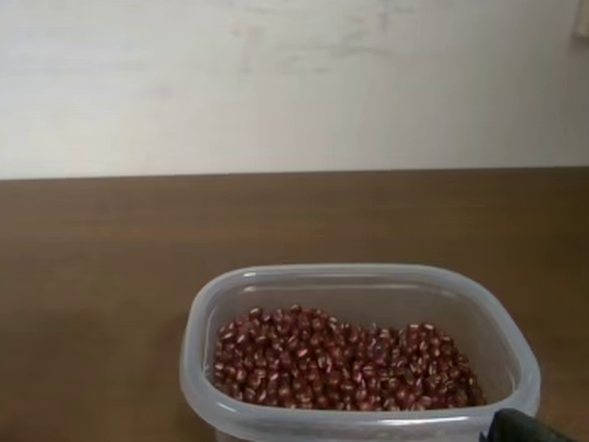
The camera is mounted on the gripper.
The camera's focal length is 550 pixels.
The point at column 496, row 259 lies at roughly 477 millimeters from the camera.
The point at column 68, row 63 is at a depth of 555 millimeters.
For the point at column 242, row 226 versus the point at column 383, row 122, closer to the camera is the point at column 242, row 226.
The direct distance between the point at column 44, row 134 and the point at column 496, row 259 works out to 477 millimeters.
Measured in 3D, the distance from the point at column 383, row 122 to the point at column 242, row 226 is 205 millimeters.
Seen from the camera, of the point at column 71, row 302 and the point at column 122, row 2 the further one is the point at column 122, row 2.
